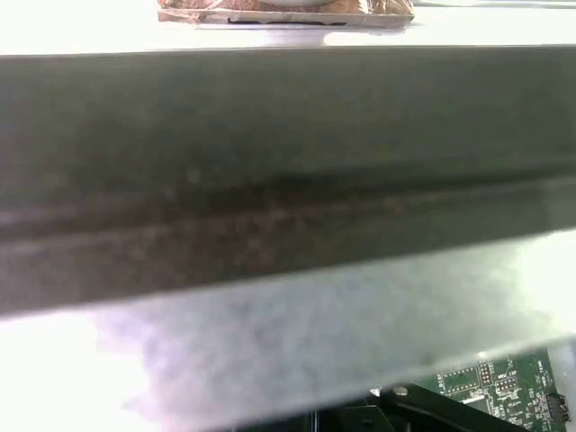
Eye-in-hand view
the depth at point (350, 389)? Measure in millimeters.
113 mm
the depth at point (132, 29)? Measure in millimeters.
199 mm
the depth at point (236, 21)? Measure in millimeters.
210 mm
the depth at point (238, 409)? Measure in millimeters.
105 mm
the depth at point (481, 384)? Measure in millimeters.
182 mm
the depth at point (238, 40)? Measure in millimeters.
210 mm
